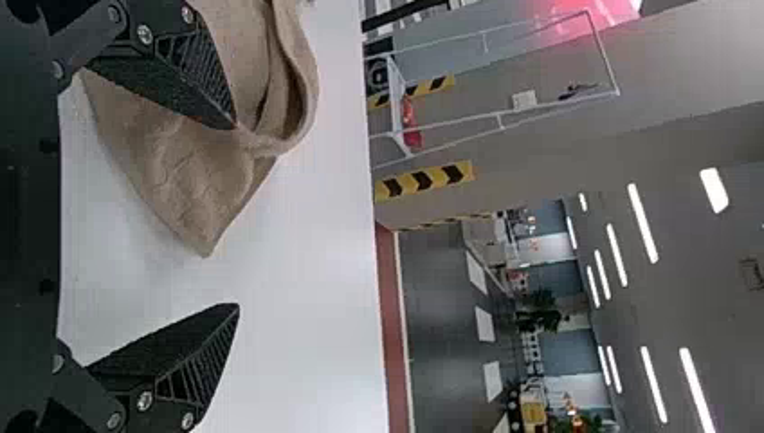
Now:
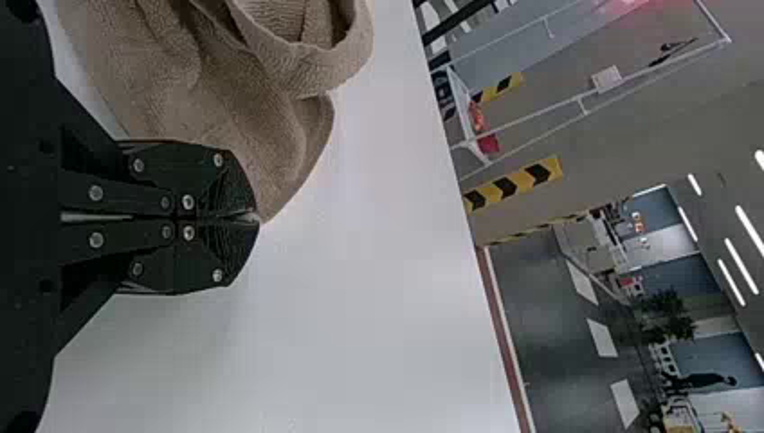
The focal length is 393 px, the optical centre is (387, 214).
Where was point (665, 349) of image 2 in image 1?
[534, 337]
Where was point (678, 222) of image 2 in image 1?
[564, 230]
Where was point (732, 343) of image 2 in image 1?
[583, 336]
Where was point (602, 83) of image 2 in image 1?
[520, 104]
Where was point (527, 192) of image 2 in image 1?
[440, 188]
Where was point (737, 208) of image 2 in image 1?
[609, 225]
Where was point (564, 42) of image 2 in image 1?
[496, 57]
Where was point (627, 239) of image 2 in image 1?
[522, 238]
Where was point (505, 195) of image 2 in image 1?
[420, 188]
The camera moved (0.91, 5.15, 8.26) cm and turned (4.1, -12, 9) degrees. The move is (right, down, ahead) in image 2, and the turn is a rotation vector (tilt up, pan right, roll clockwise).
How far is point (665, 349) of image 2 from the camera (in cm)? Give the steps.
In image 1: (534, 337)
Lens distortion: small
Without the rotation = (534, 337) rotated by (-4.1, 12, -9) degrees = (666, 350)
Shift in x = 666 - 665 = 1 px, too small to triangulate
Depth ≈ 1195.8 cm
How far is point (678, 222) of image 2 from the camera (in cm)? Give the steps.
In image 1: (564, 230)
Lens distortion: small
Without the rotation = (564, 230) rotated by (-4.1, 12, -9) degrees = (678, 223)
Shift in y = 223 - 222 = 1 px, too small to triangulate
Depth ≈ 1122.1 cm
